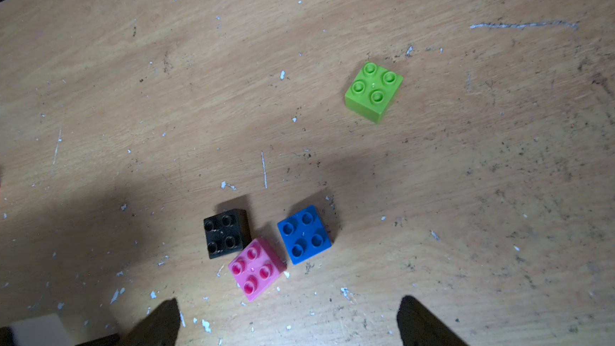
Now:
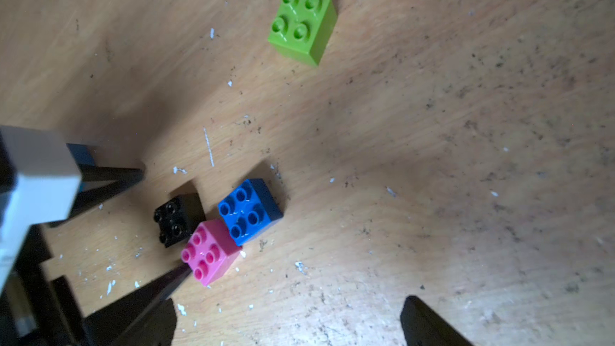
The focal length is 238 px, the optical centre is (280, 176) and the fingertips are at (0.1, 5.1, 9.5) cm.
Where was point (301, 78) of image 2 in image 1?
[363, 129]
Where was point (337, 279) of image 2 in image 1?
[381, 307]
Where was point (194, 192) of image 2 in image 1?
[243, 208]
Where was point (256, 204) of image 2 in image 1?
[318, 229]
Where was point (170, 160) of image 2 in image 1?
[219, 175]
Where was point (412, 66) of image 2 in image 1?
[457, 141]
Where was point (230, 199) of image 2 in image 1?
[293, 220]
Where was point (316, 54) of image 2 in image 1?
[382, 115]
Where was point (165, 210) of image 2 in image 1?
[219, 221]
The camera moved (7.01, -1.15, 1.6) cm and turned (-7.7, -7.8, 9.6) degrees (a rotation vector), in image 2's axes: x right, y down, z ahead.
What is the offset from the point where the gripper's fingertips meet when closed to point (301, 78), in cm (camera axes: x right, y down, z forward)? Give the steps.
In image 1: (363, 129)
Lens distortion: small
Without the rotation = (363, 129) rotated by (7.7, 7.8, -9.6) degrees = (393, 73)
Shift in x = 393 - 301 = 92 px
Pixels from centre = 393 - 280 = 113 px
Depth = (focal length * move right - pixels from centre * move ahead) / shift = (238 * 7.01 - 113 * 1.6) / 92 = (1668.38 - 180.8) / 92 = 1487.58 / 92 = 16.2 cm
Right of the camera ~ 1.4 cm
Down from the camera ~ -6.2 cm
Offset = (right, down, depth) - fingertips = (1.4, -6.2, 16.2) - (0.1, 5.1, 9.5) = (1.3, -11.3, 6.7) cm
Between the fingers? no
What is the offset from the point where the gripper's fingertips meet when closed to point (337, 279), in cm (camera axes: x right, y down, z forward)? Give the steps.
In image 1: (381, 307)
Lens distortion: small
Without the rotation = (381, 307) rotated by (7.7, 7.8, -9.6) degrees = (433, 255)
Shift in x = 433 - 337 = 96 px
Pixels from centre = 433 - 280 = 153 px
Depth = (focal length * move right - pixels from centre * move ahead) / shift = (238 * 7.01 - 153 * 1.6) / 96 = (1668.38 - 244.8) / 96 = 1423.58 / 96 = 14.8 cm
Right of the camera ~ 3.5 cm
Down from the camera ~ 6.0 cm
Offset = (right, down, depth) - fingertips = (3.5, 6.0, 14.8) - (0.1, 5.1, 9.5) = (3.4, 0.9, 5.3) cm
Between the fingers? no
